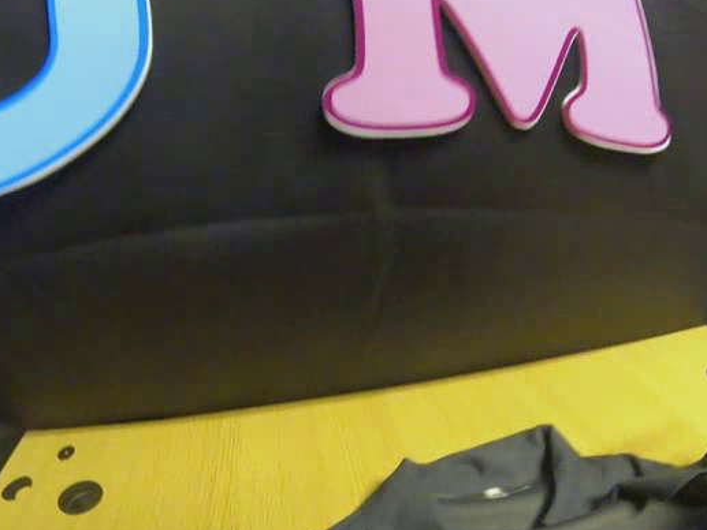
Input: Is it the case that the spot at pixel [216, 37] is closer to the camera than the spot at pixel [456, 152]? Yes or no?
Output: yes
Input: The spot at pixel [457, 261] is how far from the camera?
Output: About 40.9cm from the camera.
Input: How far back from the lens is the spot at pixel [271, 403]?
Output: The camera is 45.6cm from the spot at pixel [271, 403].
Input: How much further from the camera does the spot at pixel [194, 297] appear to be than the spot at pixel [170, 134]?
Output: Around 7.1cm, I think.
Input: Report the depth value at the spot at pixel [304, 176].
Output: The camera is 33.6cm from the spot at pixel [304, 176].
Input: How far from the spot at pixel [457, 261] is the spot at pixel [304, 176]?
Output: It's about 16.9cm.
Input: Between the spot at pixel [456, 152] and the spot at pixel [216, 37], what's the distance?
Output: Just about 21.1cm.
